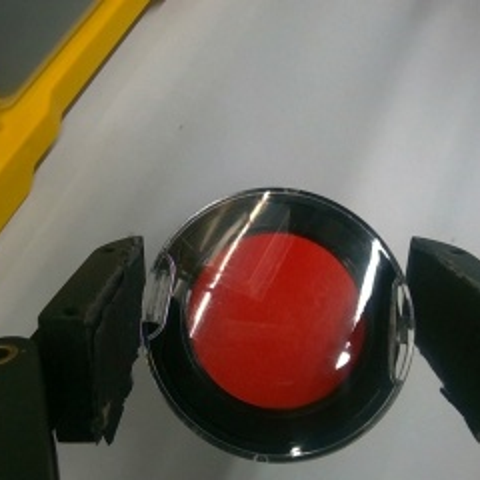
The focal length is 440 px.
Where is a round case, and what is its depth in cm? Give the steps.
Pixel: (275, 325)
Edge pixels: (181, 228), (373, 420)
Size in pixels = √((373 - 181)² + (420 - 228)²) = 272 px
Physical size ≈ 5.1 cm
Depth = focal length · physical size / size in pixels = 440 · 5.1 / 272 = 8.2 cm
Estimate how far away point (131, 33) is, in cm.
21.8
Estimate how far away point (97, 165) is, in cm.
18.7
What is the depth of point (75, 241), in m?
0.173
